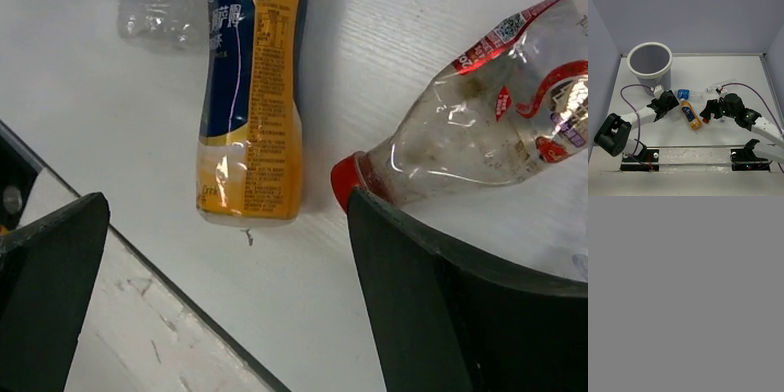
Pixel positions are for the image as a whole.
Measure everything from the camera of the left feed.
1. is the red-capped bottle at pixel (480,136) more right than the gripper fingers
Yes.
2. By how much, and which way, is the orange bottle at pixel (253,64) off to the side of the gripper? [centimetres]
Estimate: 1.2 centimetres right.
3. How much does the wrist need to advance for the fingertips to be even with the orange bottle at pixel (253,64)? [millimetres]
Estimated 107 millimetres.
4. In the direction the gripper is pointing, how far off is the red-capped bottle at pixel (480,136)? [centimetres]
Roughly 4.6 centimetres.
